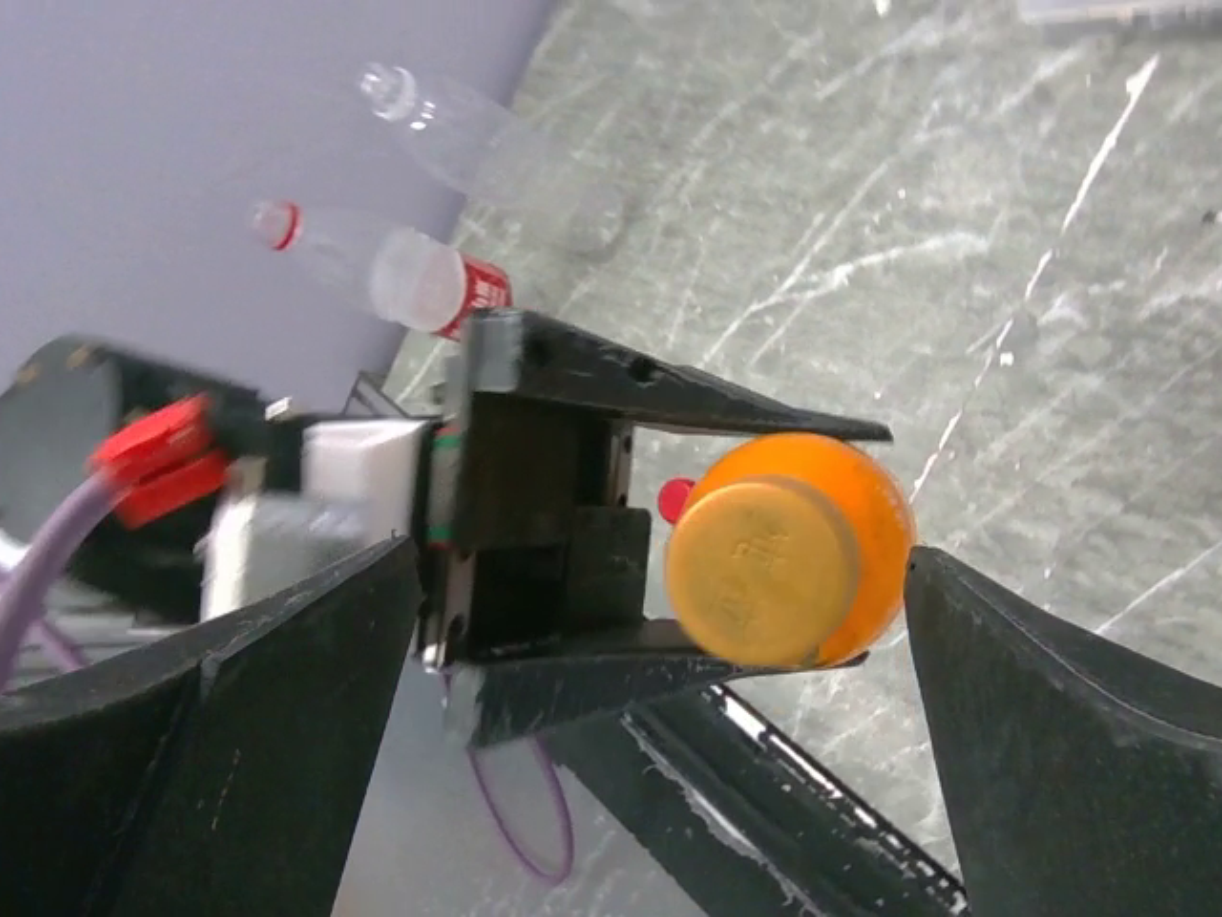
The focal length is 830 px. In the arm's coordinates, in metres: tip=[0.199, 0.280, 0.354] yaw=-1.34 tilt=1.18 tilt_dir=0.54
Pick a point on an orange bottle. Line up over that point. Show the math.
Orange bottle: pixel (795, 530)
Going straight down, the gripper lands at: (741, 568)
Offset right in the picture ≈ 0.011 m
Offset up in the picture ≈ 0.008 m
Picture right, in the arm's axes = (cos(yaw), sin(yaw)) = (cos(-1.34), sin(-1.34)) = (0.229, -0.973)
Picture up, in the arm's axes = (-sin(yaw), cos(yaw)) = (0.973, 0.229)
Move = offset right × picture right + offset up × picture up = 0.011 × (0.229, -0.973) + 0.008 × (0.973, 0.229) = (0.010, -0.009) m
Goal = tip + move = (0.199, 0.280) + (0.010, -0.009) = (0.209, 0.271) m
Length of the move = √(0.010² + (-0.009)²) = 0.013 m
Lined up before moving (within 0.02 m)? 0.013 < 0.02, so yes
